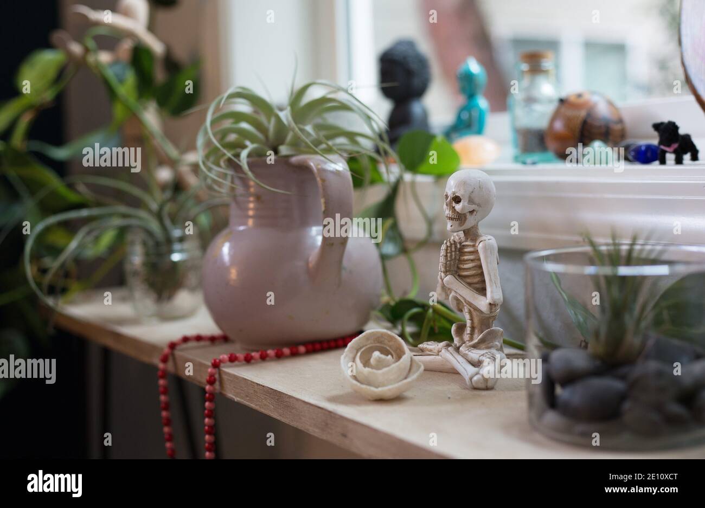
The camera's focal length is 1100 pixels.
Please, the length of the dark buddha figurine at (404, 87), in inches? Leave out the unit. 3
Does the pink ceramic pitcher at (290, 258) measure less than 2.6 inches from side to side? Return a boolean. false
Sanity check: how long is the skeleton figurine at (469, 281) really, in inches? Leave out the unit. 5
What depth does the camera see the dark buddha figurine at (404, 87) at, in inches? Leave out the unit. 36
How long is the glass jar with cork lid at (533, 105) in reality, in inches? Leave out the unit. 3
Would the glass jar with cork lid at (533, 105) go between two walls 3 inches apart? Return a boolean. true
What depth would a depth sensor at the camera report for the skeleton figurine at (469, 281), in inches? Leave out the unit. 26
